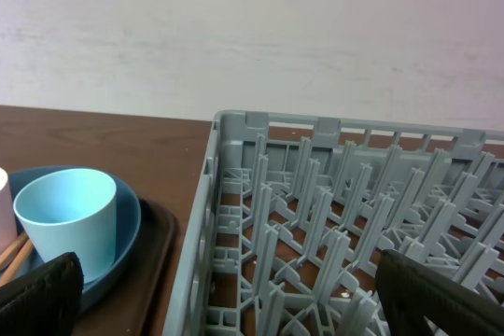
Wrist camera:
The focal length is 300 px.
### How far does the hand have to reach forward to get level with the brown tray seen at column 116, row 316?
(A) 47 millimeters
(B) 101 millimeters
(B) 101 millimeters

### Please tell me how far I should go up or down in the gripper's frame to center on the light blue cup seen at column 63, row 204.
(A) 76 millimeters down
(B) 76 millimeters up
(A) 76 millimeters down

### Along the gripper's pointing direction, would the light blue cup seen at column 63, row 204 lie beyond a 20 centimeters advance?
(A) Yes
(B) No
(B) No

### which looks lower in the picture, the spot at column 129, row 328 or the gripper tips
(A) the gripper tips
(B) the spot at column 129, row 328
(B) the spot at column 129, row 328

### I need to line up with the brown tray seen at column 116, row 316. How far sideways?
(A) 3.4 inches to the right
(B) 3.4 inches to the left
(B) 3.4 inches to the left

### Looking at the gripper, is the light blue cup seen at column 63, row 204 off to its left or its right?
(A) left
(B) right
(A) left

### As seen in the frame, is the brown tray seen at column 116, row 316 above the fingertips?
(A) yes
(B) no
(B) no

